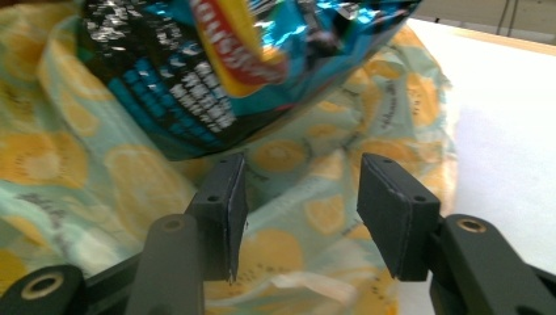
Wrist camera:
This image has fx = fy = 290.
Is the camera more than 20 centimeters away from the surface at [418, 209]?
no

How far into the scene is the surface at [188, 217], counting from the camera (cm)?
~6.7 centimeters

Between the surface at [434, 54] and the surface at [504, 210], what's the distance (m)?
~0.232 meters

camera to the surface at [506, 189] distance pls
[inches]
~8.5 inches

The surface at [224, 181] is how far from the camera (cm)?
~8.1 centimeters

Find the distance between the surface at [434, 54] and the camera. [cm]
~36.0 centimeters

